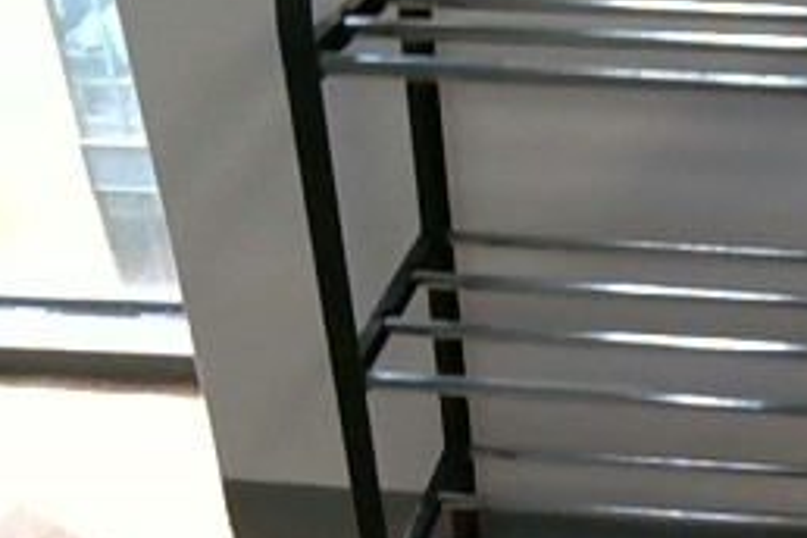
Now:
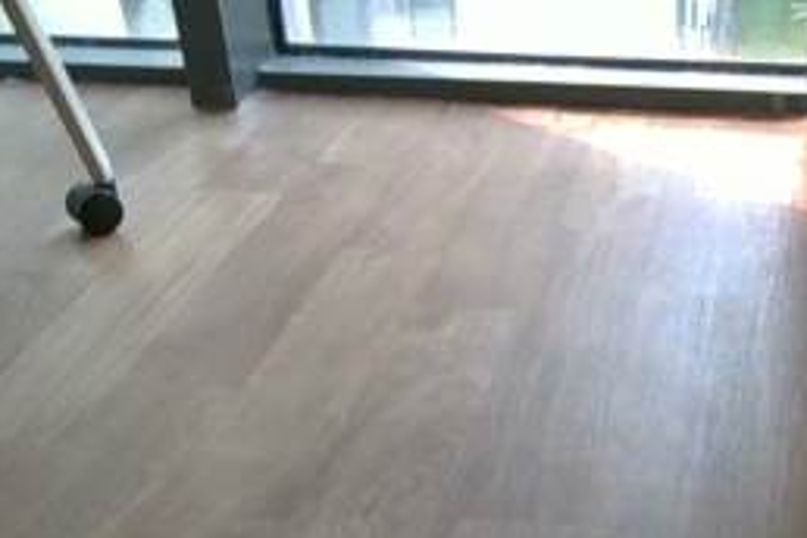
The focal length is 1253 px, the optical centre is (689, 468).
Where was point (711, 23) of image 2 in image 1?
hidden
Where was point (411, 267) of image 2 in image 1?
hidden
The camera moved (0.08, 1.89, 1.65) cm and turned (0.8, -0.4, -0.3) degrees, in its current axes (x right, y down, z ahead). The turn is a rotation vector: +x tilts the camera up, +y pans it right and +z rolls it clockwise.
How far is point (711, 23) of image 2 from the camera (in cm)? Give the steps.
Same point in image 1: hidden, so can't triangulate
Depth ≈ 178.4 cm
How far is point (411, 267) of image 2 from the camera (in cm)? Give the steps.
Same point in image 1: hidden, so can't triangulate
Depth ≈ 133.5 cm
